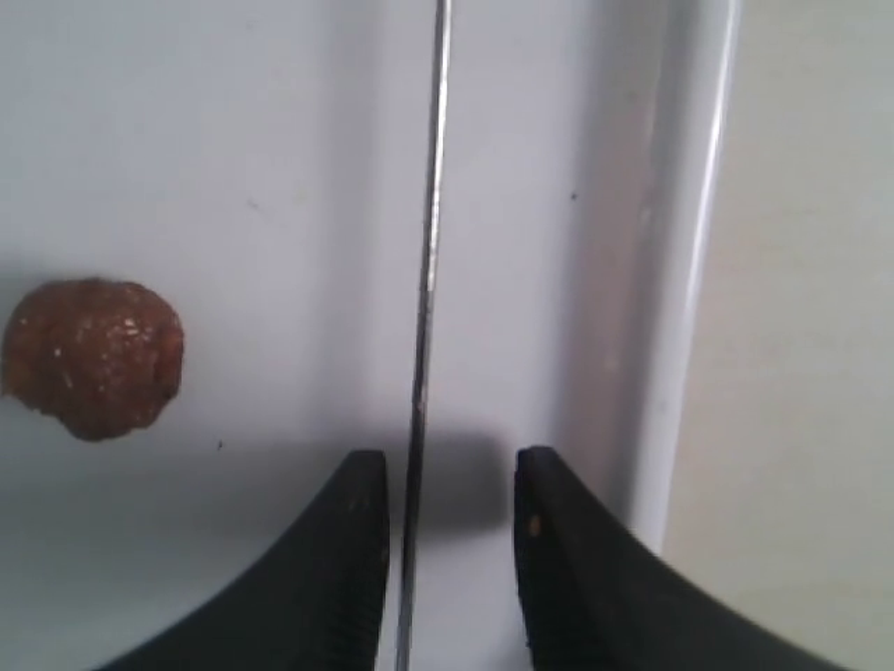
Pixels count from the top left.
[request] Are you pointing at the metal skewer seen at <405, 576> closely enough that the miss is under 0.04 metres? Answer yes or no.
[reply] yes
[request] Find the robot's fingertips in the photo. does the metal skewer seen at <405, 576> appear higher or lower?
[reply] lower
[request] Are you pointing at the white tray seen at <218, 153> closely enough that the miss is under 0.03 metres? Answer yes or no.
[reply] no
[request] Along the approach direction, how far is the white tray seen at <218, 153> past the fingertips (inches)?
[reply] 0.5 inches
